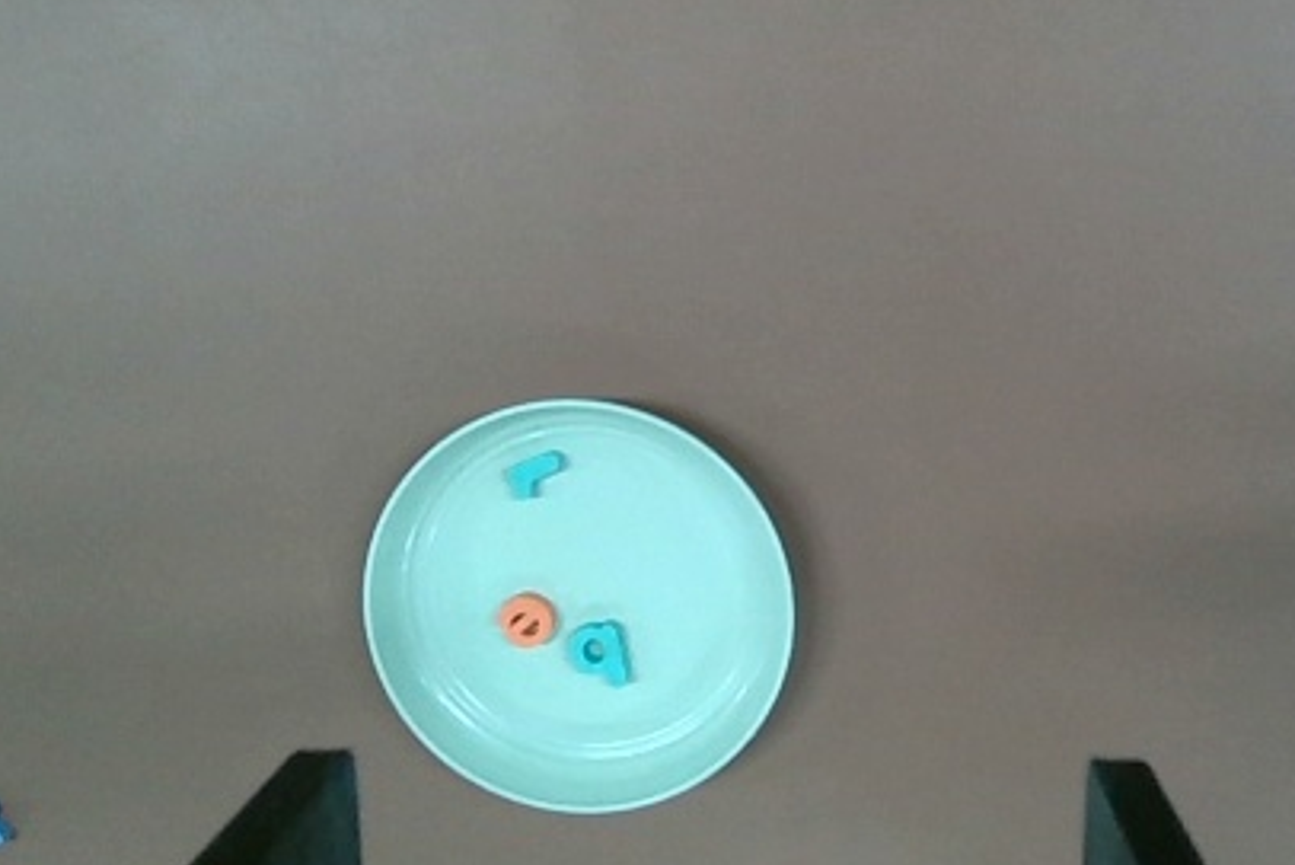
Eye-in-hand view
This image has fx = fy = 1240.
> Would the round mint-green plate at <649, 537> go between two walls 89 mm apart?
No
